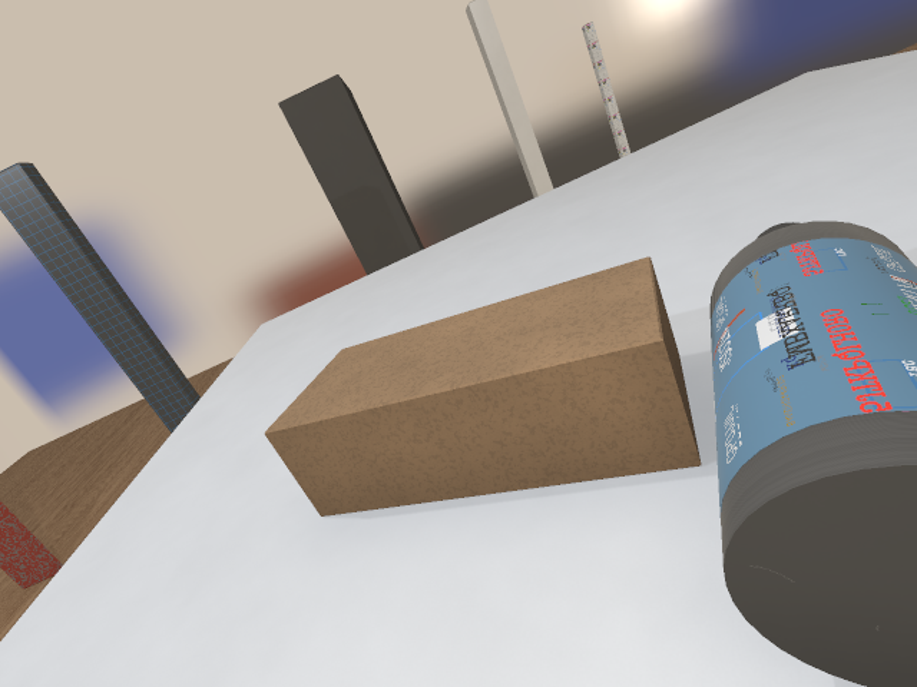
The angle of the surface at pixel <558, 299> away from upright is 90°.
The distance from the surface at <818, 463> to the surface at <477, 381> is 0.12m.
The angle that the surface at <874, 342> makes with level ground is 7°.
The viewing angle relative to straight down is 69°.
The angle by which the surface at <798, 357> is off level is 15°.
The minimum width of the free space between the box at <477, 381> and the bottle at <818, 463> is 0.01m.
